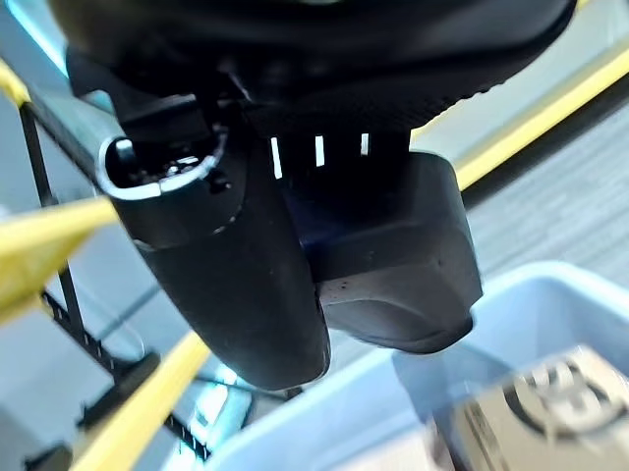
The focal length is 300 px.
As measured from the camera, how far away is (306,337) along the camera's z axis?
7.4 centimetres

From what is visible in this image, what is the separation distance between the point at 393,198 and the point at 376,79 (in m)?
0.04

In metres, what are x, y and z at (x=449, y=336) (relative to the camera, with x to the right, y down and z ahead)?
(0.051, 0.035, 0.111)

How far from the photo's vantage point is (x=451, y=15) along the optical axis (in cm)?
4.6

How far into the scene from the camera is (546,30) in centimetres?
4.6

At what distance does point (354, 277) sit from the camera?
8.0cm

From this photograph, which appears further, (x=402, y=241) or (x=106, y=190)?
(x=402, y=241)

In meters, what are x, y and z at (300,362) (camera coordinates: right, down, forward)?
(-0.003, 0.032, 0.079)

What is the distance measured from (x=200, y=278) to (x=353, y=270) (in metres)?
0.04

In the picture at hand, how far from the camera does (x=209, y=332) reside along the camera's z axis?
71mm

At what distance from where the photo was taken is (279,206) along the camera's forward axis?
62 mm

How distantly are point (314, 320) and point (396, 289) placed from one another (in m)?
0.03

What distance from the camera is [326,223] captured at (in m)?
0.08

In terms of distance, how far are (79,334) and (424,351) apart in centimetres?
107.6

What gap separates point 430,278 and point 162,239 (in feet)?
0.23

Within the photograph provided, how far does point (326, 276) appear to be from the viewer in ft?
0.26

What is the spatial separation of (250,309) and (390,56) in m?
0.06

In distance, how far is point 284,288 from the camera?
0.214 ft

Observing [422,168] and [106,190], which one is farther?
[422,168]

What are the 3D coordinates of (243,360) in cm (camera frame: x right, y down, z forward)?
(-1.8, 3.0, 7.7)

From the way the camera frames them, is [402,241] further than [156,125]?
Yes
